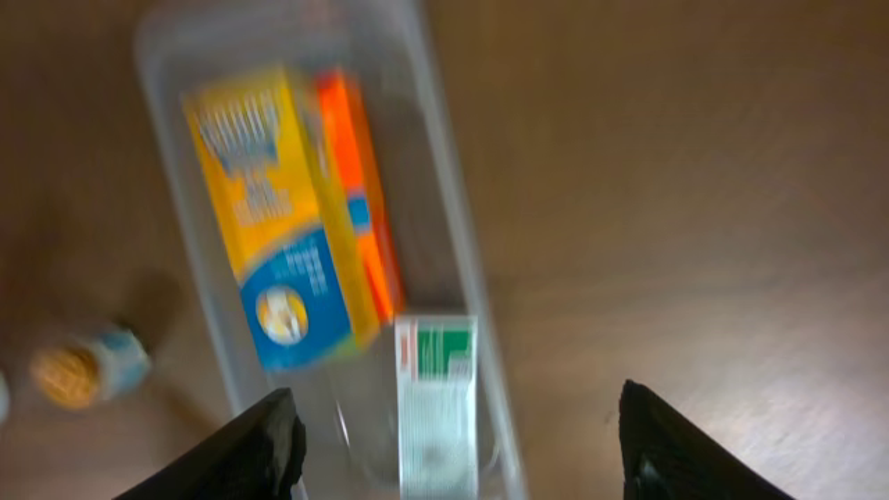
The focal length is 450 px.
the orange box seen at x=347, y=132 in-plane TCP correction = Left 5.5 centimeters / up 2.3 centimeters
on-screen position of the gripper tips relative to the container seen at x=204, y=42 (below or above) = Below
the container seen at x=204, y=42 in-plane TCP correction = Left 16.9 centimeters / up 7.3 centimeters
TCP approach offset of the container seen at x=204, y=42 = 27.6 centimeters
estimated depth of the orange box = 26.3 centimeters
